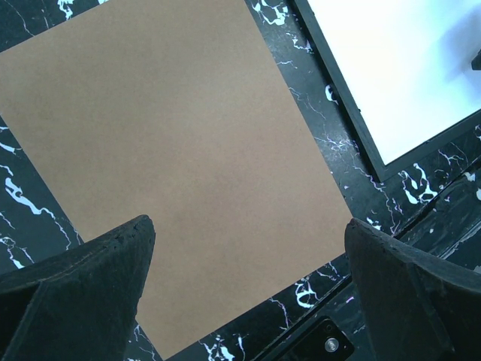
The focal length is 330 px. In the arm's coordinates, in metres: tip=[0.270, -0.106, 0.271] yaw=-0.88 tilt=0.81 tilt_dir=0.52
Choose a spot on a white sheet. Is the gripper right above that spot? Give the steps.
White sheet: pixel (406, 44)
Where the gripper would land: (214, 181)
Error right in the image ≈ 0.247 m
Error up in the image ≈ 0.176 m
Image right, in the arm's axes = (cos(yaw), sin(yaw)) = (cos(-0.88), sin(-0.88)) = (0.637, -0.771)
Image up, in the arm's axes = (-sin(yaw), cos(yaw)) = (0.771, 0.637)
Move = error right × image right + error up × image up = 0.247 × (0.637, -0.771) + 0.176 × (0.771, 0.637) = (0.293, -0.078) m
New position = tip + move = (0.270, -0.106) + (0.293, -0.078) = (0.563, -0.184) m
Distance to move = √(0.293² + (-0.078)²) = 0.303 m
Lined up (within 0.02 m)? 0.303 ≥ 0.02, so no
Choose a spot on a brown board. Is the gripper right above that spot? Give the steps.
Brown board: pixel (143, 101)
Where the gripper would land: (214, 181)
Error right in the image ≈ -0.083 m
Error up in the image ≈ 0.093 m
Image right, in the arm's axes = (cos(yaw), sin(yaw)) = (cos(-0.88), sin(-0.88)) = (0.637, -0.771)
Image up, in the arm's axes = (-sin(yaw), cos(yaw)) = (0.771, 0.637)
Move = error right × image right + error up × image up = -0.083 × (0.637, -0.771) + 0.093 × (0.771, 0.637) = (0.019, 0.123) m
New position = tip + move = (0.270, -0.106) + (0.019, 0.123) = (0.289, 0.017) m
Distance to move = √(0.019² + 0.123²) = 0.124 m
Lined up (within 0.02 m)? 0.124 ≥ 0.02, so no
